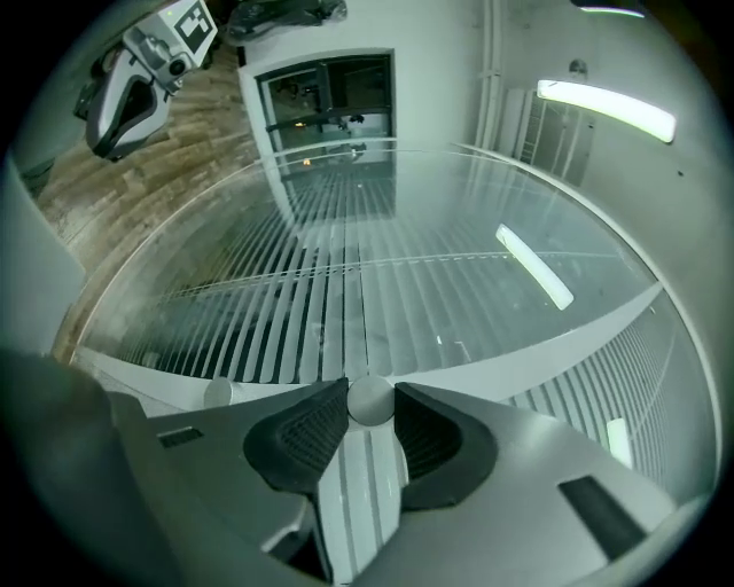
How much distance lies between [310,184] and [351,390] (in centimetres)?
63.5

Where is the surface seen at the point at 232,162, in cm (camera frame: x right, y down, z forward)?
(-96.4, -92.1, 85.3)

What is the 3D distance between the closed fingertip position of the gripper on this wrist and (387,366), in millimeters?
55

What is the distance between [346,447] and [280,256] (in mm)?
281

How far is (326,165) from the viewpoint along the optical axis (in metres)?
0.699

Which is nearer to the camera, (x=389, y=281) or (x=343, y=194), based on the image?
(x=389, y=281)

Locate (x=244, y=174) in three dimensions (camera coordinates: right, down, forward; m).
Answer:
(-0.807, -0.767, 0.851)

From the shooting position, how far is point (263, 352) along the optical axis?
6.53 inches

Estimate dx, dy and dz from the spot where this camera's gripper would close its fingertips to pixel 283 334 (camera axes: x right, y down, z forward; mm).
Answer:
(-89, -7, 74)

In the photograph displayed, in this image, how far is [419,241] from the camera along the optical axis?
0.274 m

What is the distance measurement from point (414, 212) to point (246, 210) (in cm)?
49.9

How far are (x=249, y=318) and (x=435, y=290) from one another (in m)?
0.239

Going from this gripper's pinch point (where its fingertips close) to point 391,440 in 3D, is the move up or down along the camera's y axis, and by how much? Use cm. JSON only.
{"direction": "down", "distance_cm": 5.9}

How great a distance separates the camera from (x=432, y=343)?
0.542ft

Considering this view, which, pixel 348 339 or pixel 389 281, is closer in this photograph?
pixel 348 339

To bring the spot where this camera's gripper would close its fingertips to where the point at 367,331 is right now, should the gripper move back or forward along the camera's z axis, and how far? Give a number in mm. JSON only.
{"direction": "forward", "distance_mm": 72}

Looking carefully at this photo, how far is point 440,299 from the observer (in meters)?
0.199

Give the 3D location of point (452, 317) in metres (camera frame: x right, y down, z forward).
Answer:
(0.093, 0.027, 0.183)

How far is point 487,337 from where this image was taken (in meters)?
0.163

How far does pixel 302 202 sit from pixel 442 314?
44.1 centimetres

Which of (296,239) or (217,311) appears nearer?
(217,311)

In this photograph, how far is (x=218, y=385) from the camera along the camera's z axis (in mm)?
97

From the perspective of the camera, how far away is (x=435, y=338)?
0.168 metres

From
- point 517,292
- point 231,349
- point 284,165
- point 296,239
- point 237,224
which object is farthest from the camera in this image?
point 284,165

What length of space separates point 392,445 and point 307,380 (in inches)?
3.62

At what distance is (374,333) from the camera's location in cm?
17.7

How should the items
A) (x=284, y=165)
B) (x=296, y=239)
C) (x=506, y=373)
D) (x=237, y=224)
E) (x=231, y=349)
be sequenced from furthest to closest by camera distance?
(x=284, y=165) → (x=237, y=224) → (x=296, y=239) → (x=231, y=349) → (x=506, y=373)
